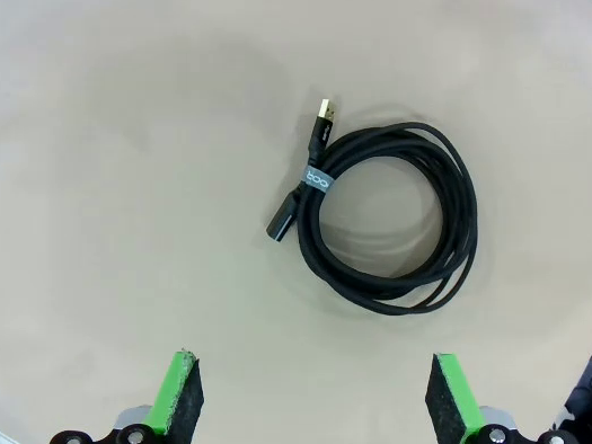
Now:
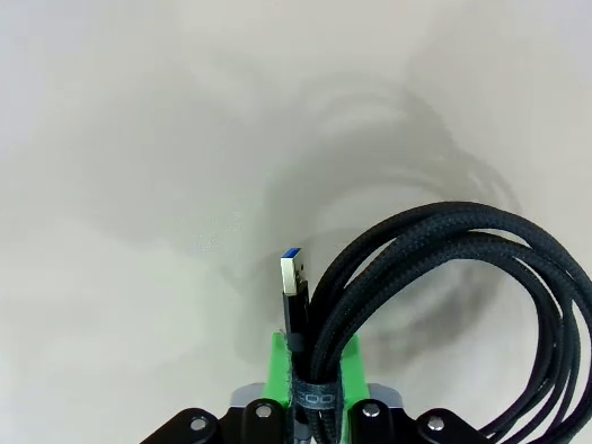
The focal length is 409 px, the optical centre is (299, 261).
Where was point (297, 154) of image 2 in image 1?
[314, 74]
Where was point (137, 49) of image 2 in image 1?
[225, 3]
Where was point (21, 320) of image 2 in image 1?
[89, 177]
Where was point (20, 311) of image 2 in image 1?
[91, 169]
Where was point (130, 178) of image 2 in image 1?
[206, 77]
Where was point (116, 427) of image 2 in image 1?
[141, 278]
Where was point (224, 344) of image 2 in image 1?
[247, 199]
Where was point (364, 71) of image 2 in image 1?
[359, 32]
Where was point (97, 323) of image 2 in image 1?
[153, 179]
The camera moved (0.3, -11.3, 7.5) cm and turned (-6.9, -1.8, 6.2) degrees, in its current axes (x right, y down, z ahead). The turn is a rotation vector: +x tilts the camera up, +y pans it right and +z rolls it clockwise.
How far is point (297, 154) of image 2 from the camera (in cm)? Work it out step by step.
Match in image 1: (314, 74)
Lens distortion: too large to triangulate
Estimated depth ~ 16.4 cm
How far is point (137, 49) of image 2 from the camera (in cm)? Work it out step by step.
Match in image 1: (225, 3)
Lens distortion: too large to triangulate
Estimated depth ~ 14.8 cm
